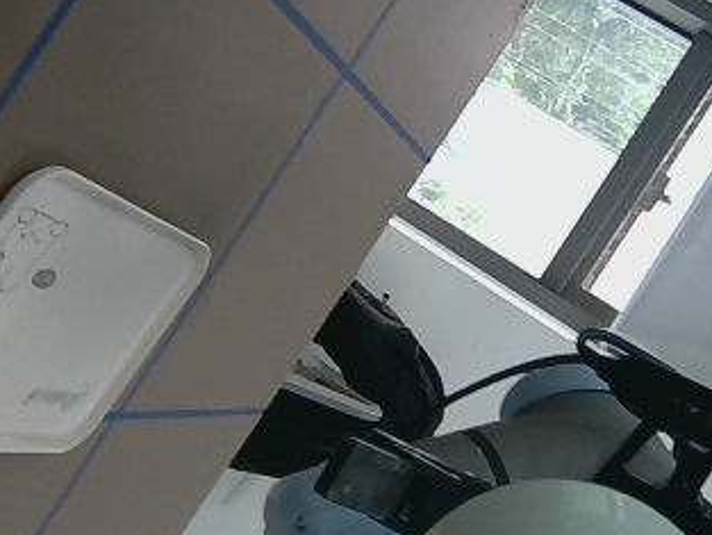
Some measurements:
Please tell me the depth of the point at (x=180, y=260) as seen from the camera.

95.1 cm

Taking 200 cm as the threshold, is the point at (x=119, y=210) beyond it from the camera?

nope

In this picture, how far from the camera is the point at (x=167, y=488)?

127.6 cm

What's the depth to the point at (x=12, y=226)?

72.0 cm

